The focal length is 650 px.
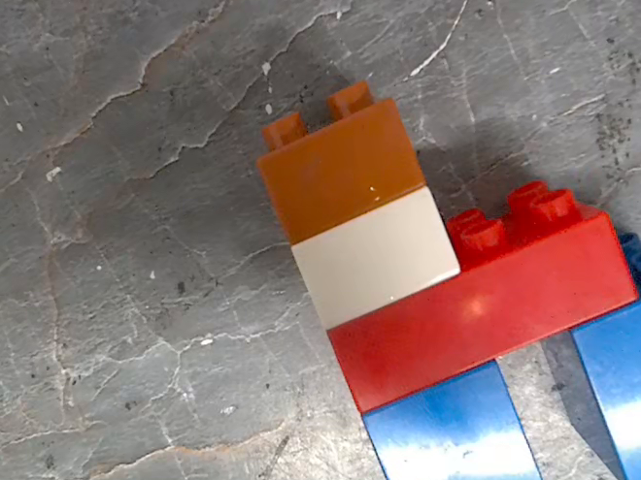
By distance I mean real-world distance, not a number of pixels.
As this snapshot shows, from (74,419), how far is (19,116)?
0.078 metres

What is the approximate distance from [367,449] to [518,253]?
0.228 ft

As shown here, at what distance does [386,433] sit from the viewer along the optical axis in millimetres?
147

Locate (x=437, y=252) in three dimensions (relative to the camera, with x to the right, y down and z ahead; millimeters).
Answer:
(24, 2, 140)

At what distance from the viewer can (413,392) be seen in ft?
0.476

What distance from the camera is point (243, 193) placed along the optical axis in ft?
0.553

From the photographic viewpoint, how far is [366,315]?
142 mm

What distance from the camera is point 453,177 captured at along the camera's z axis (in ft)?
0.555

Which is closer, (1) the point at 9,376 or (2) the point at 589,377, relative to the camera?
(2) the point at 589,377

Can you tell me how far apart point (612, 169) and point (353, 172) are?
73 millimetres

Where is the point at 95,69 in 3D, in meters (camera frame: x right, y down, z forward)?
(-0.058, -0.042, 0.162)

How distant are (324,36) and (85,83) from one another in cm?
6.2

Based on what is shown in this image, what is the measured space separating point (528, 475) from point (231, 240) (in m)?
0.085

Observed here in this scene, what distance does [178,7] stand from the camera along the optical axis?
0.160 meters

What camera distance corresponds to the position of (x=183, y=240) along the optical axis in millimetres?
170

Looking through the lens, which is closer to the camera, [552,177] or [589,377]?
[589,377]

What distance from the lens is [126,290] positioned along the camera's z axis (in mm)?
172

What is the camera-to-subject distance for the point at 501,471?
14.9 cm

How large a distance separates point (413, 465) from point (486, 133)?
0.077 metres

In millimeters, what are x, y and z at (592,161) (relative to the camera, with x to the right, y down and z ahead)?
(67, -19, 169)
